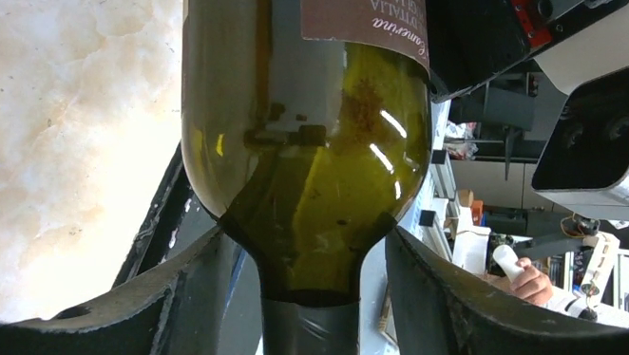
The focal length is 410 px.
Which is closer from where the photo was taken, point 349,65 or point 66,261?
point 349,65

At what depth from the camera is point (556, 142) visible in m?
0.150

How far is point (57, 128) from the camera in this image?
16.6 cm

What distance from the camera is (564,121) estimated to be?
0.152 m

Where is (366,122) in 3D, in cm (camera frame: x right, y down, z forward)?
(1.2, -1.3, 9.8)

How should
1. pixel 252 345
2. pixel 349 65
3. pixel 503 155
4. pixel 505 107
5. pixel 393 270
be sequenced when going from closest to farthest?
pixel 349 65 < pixel 393 270 < pixel 252 345 < pixel 505 107 < pixel 503 155

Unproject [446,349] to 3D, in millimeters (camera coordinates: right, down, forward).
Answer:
(26, 34, 80)

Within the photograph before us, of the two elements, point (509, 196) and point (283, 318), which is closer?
point (283, 318)

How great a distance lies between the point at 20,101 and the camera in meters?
0.153

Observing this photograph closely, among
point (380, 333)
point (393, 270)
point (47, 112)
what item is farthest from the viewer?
point (380, 333)

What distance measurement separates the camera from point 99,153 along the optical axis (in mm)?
183

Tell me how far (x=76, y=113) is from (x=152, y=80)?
4.5 cm

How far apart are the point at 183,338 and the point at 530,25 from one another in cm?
14.5

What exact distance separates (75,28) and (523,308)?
189 mm

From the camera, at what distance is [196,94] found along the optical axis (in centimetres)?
10.5

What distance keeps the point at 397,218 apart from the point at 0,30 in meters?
0.154

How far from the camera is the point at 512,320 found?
0.066 meters

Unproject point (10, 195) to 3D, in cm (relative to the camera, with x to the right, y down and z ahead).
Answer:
(-11.5, 0.7, 15.2)

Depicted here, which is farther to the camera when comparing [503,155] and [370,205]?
[503,155]

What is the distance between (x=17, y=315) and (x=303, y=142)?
14.4 centimetres

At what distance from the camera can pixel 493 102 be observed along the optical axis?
3.351 metres

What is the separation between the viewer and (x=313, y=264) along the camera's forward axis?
105 mm

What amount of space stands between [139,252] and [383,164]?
15.6 cm
